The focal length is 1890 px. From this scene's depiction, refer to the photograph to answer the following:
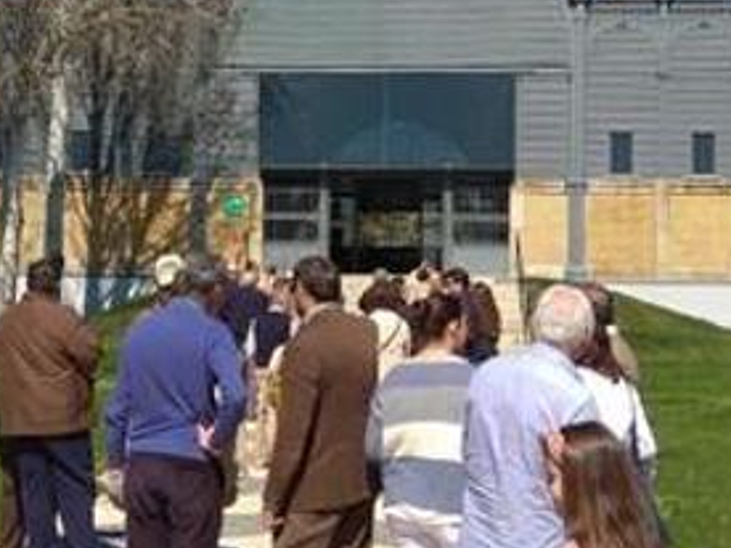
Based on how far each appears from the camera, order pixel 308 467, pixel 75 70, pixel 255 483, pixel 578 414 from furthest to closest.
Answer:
1. pixel 75 70
2. pixel 255 483
3. pixel 308 467
4. pixel 578 414

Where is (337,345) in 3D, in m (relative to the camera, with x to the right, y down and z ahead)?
(-0.12, 0.29, 7.73)

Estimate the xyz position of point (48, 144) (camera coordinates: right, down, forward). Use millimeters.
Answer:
(-7419, -3039, 43819)

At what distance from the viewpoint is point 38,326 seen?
11.3 metres

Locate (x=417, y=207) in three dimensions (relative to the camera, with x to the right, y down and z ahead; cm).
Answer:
(126, -164, 4676)

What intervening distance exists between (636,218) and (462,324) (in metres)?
38.4

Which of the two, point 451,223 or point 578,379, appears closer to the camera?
point 578,379

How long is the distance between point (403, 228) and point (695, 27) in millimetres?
8545

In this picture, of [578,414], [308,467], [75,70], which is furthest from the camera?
[75,70]

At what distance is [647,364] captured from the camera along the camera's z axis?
117 feet

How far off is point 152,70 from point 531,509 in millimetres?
40067

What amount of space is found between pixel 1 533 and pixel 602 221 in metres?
34.8

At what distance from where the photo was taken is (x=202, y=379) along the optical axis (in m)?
8.11

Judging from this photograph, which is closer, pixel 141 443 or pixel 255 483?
pixel 141 443

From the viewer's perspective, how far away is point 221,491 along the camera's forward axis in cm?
812

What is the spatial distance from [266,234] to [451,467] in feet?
130

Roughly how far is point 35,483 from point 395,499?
14.6ft

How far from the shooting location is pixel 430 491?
7.43m

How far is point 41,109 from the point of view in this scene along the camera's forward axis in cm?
4291

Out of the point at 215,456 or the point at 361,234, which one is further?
the point at 361,234

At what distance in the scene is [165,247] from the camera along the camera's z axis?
4697 centimetres

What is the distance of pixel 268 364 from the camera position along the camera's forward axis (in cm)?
1561

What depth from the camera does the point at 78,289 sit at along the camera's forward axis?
4636 cm
